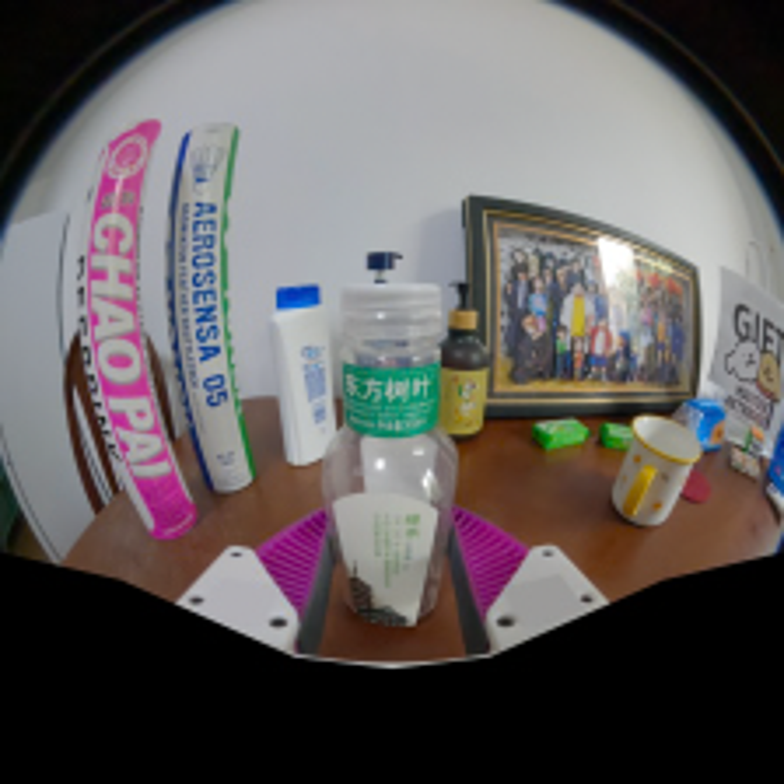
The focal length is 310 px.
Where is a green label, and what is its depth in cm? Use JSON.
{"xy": [376, 400], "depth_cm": 10.2}
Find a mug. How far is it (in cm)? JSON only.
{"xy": [645, 470], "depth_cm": 18.5}
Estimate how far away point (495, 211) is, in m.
0.379
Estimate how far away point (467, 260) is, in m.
0.406
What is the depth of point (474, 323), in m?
0.359
